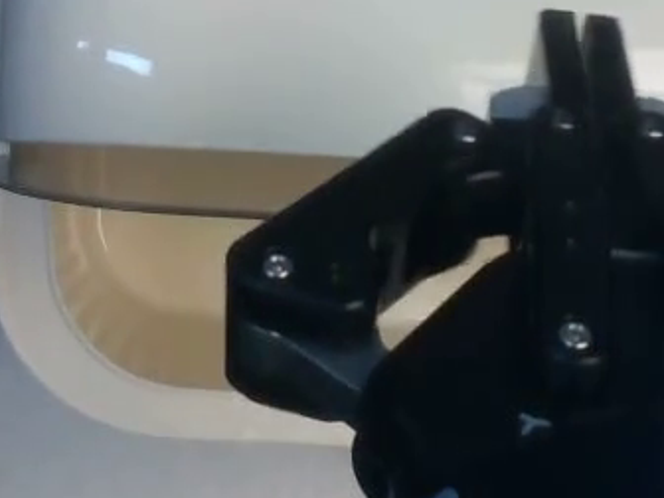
Input: Looking at this photo, what's the depth of the spot at pixel (157,269) in centimeters?
Output: 60.1 centimeters
Input: Tell which is farther away: the spot at pixel (309,127) or the spot at pixel (255,342).
Output: the spot at pixel (309,127)
Input: Please compute the straight-line distance between the spot at pixel (26,469) and the spot at pixel (12,174). Answer in centimeters.
Output: 29.4 centimeters
Input: Determine the distance from the spot at pixel (157,269) to the spot at pixel (255,342). Answer in centimeters.
Output: 44.7 centimeters
Input: Less than 50 centimeters between the lens and the spot at pixel (12,174)? Return a boolean.
Output: true
Input: how far the spot at pixel (16,210) from the spot at pixel (60,242)
Answer in centimeters.
Output: 2.6 centimeters
Input: Is the spot at pixel (60,242) located more distant from the camera compared to the spot at pixel (26,469)? Return a boolean.
Output: false
Input: The spot at pixel (16,210) is how far from the camera in centimeters?
Output: 46.0 centimeters
